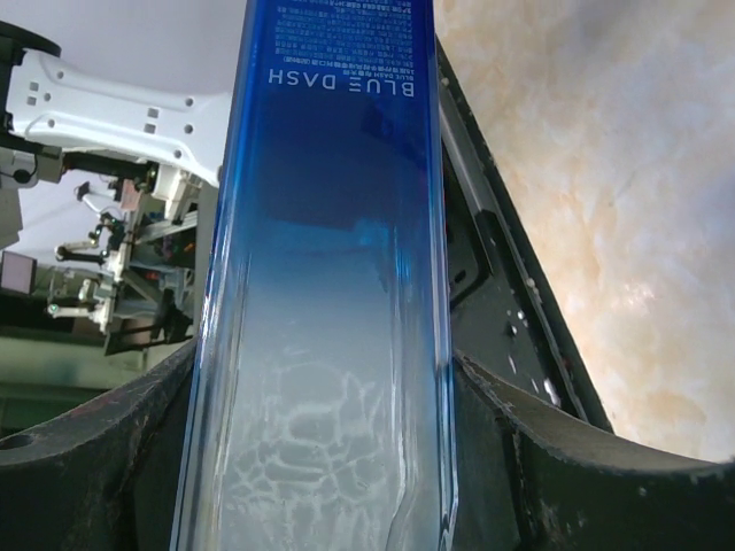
> between point [521, 434] and point [206, 207] which is further from camera
point [206, 207]
> Camera-to-point [10, 86] range?
34.1 cm
> If I'm looking through this camera, how far away is point [248, 510]?
9.6 cm
> Say which is nearer to the lens: point [564, 141] or point [654, 188].
point [654, 188]
> Need depth of point [90, 92] from the camera.
33.1 cm
